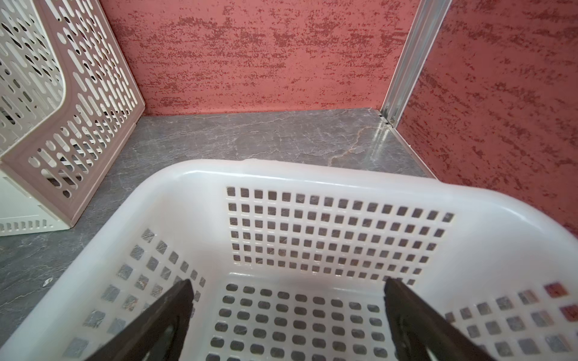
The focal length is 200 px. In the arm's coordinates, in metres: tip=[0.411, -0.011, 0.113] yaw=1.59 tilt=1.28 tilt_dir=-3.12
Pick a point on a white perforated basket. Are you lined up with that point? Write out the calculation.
White perforated basket: at (73, 104)
Where the gripper would land if lowered vertically: (286, 339)
Gap right in the picture ≈ -0.252 m
Gap up in the picture ≈ 0.190 m
Picture right, in the arm's axes = (cos(yaw), sin(yaw)) = (cos(1.59), sin(1.59)) = (-0.019, 1.000)
Picture up, in the arm's axes = (-sin(yaw), cos(yaw)) = (-1.000, -0.019)
Move = gap right × picture right + gap up × picture up = -0.252 × (-0.019, 1.000) + 0.190 × (-1.000, -0.019) = (-0.185, -0.256) m
Target = tip + move = (0.411, -0.011) + (-0.185, -0.256) = (0.226, -0.267) m
Length of the move = √((-0.185)² + (-0.256)²) = 0.316 m
Lined up (within 0.02 m)? 0.316 ≥ 0.02, so no
